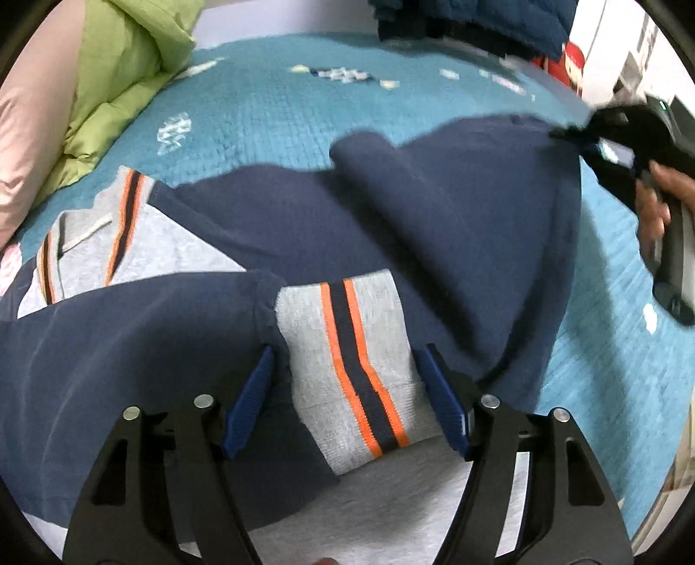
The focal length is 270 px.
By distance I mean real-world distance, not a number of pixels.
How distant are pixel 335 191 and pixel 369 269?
2.38 inches

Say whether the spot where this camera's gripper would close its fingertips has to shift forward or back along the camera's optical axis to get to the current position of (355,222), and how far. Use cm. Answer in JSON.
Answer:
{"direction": "forward", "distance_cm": 2.2}

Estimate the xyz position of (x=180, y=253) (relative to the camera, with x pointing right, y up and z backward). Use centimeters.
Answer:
(-9.6, 1.5, -13.1)

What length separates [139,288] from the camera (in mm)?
116

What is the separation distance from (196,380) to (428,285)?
122 millimetres

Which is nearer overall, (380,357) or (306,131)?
(380,357)

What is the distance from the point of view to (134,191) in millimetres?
135

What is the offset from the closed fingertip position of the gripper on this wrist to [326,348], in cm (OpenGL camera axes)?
(-0.9, 0.5, 1.8)

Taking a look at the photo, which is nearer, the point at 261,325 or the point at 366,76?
the point at 261,325

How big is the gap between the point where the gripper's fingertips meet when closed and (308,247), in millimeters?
58

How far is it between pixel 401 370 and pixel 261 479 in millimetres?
77

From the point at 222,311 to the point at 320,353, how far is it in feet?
0.164

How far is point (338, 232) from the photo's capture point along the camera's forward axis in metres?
0.148

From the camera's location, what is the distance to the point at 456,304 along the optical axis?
12.3 centimetres

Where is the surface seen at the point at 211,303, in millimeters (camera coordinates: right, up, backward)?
(-66, -11, -116)

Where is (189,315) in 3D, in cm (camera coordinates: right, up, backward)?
(-7.6, -1.7, -11.1)

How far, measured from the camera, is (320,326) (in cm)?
11.7

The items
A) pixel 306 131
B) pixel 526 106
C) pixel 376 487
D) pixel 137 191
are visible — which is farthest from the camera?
pixel 526 106

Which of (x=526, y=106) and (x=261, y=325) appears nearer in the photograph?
(x=261, y=325)

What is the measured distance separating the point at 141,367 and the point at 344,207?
0.144 metres

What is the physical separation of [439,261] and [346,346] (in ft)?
0.199

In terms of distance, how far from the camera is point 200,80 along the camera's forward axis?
29.3 centimetres

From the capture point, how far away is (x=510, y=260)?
0.149 m

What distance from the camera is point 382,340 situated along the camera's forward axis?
0.116 metres

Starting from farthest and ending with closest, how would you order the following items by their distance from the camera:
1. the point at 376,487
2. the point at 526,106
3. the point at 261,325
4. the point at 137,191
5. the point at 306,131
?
1. the point at 526,106
2. the point at 306,131
3. the point at 137,191
4. the point at 261,325
5. the point at 376,487

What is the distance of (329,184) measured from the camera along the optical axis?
16.8cm

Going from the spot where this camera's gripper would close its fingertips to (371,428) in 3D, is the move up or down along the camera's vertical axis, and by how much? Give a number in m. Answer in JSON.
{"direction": "down", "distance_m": 0.026}
